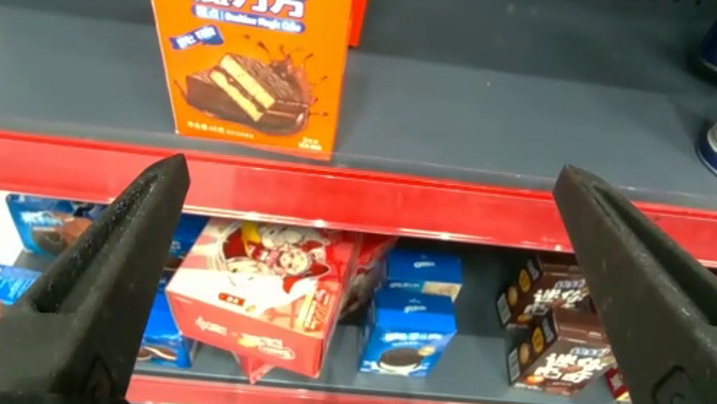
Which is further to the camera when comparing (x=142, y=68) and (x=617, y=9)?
(x=617, y=9)

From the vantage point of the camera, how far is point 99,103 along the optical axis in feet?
0.984

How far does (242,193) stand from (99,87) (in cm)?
12.4

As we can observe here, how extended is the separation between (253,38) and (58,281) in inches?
7.36

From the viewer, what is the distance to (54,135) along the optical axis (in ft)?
0.934

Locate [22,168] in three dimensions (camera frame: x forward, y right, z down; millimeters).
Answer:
(291, -217, -21)

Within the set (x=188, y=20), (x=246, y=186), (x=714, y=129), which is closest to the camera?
(x=188, y=20)

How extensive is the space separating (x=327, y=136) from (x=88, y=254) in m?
0.205

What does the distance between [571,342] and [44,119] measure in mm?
555

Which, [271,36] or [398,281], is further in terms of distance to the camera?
[398,281]

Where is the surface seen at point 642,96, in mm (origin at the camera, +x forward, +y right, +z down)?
(402, 235, -88)

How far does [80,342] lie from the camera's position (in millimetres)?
72

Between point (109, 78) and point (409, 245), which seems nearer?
point (109, 78)

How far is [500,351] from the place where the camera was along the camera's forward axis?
0.671 m

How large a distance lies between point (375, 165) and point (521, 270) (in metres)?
0.426

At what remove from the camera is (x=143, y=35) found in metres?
0.355

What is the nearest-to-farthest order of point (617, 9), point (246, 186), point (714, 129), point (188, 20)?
point (188, 20) < point (246, 186) < point (714, 129) < point (617, 9)

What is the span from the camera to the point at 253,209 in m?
0.308

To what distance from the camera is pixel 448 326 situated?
549 millimetres

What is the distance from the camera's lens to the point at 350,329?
0.649 meters

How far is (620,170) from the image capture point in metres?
0.334

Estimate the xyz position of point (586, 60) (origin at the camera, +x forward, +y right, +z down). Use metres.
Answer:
(0.428, 0.201, -0.126)

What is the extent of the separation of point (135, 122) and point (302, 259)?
21.6 centimetres
